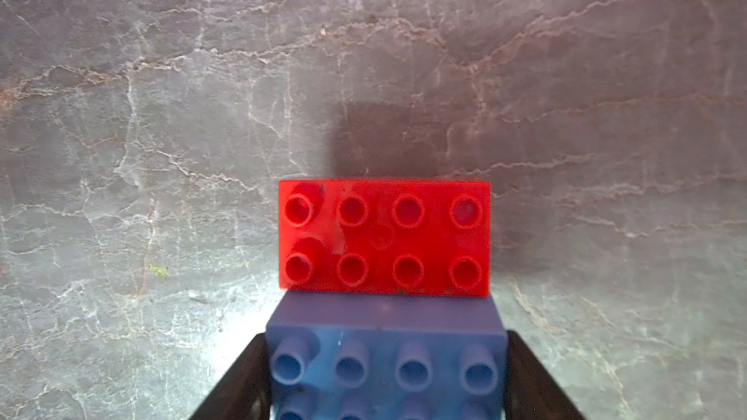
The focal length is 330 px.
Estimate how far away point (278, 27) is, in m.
0.14
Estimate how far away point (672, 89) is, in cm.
12.6
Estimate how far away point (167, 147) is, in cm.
14.3
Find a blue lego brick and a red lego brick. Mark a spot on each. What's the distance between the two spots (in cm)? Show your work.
Blue lego brick: at (381, 364), depth ~ 8.5 cm
Red lego brick: at (369, 237), depth ~ 9.8 cm
Offset across the image ~ 2.8 cm
Depth offset = 9.8 - 8.5 = 1.3 cm
Total distance = sqrt(offset across the image**2 + depth offset**2) = sqrt(2.8**2 + 1.3**2) = 3.1 cm
